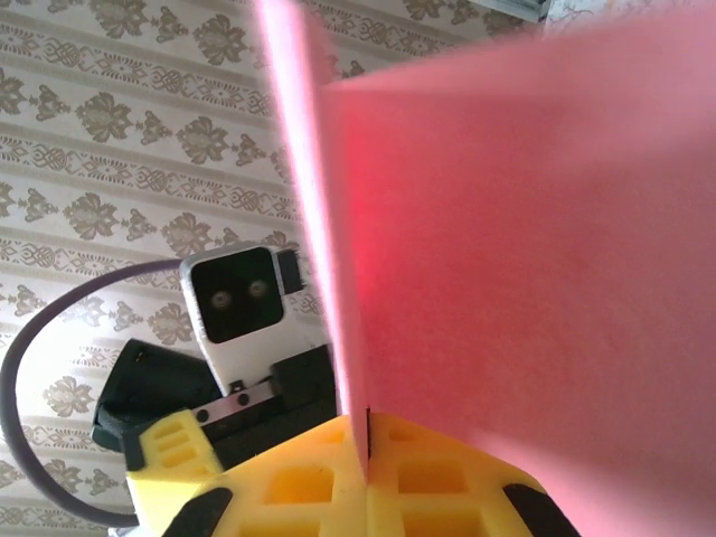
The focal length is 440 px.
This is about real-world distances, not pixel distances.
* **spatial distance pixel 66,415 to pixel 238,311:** 24.6 inches
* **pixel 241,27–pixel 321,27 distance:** 4.5 inches
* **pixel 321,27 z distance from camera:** 24.9 inches
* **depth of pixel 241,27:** 24.3 inches
